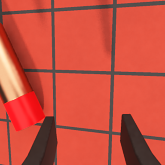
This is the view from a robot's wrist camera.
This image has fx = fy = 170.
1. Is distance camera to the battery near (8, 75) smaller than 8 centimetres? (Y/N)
N
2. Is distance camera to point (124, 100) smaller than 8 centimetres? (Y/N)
N
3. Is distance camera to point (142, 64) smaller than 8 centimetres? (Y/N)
N
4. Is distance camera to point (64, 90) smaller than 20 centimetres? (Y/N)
Y
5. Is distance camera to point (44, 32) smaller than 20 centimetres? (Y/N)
Y
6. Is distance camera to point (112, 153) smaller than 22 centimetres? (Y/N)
Y
